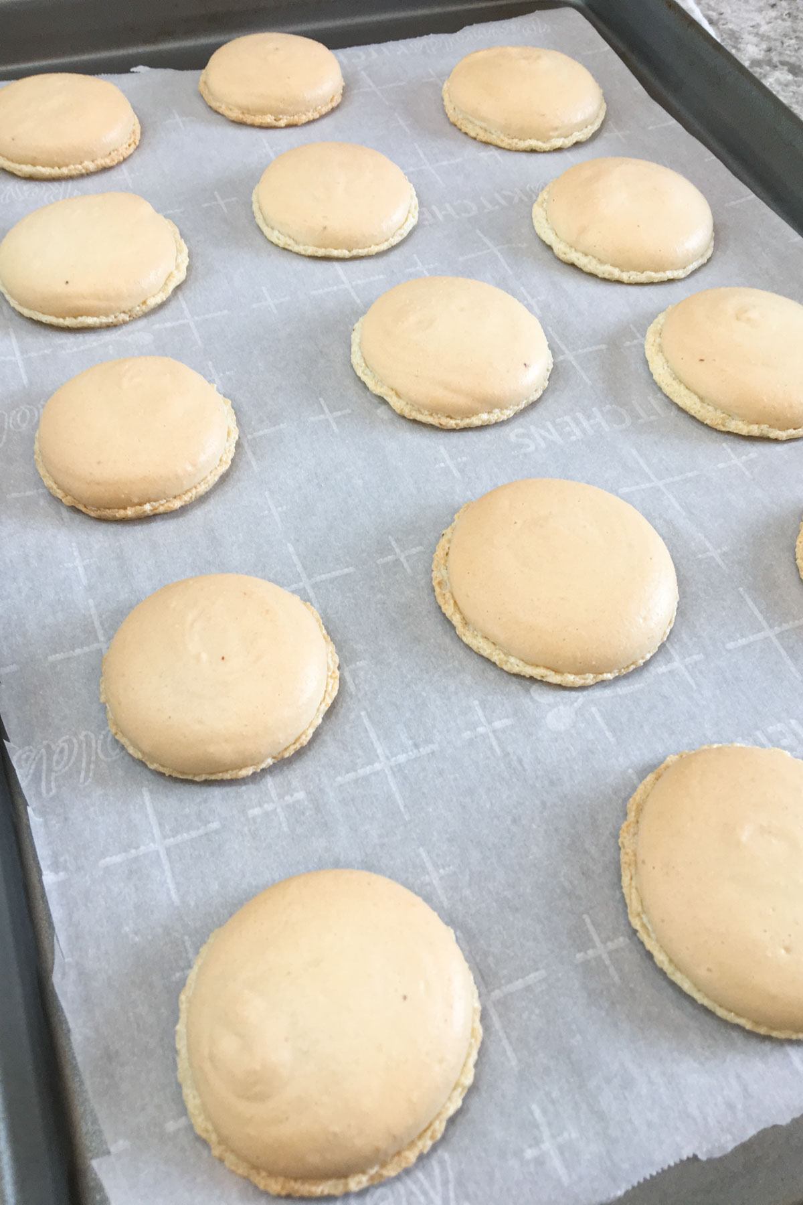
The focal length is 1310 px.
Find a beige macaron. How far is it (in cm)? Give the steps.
Location: (328, 1034)
Edge pixels: (265, 1191), (388, 879)
Size in the image = sqrt((388 - 265)^2 + (1191 - 879)^2) = 335 px
Real size: about 4.4 cm
Depth = focal length * real size / size in the image = 1310 * 4.4 / 335 = 17.2 cm
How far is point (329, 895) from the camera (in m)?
0.18
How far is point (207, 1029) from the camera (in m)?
0.17
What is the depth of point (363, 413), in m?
0.25
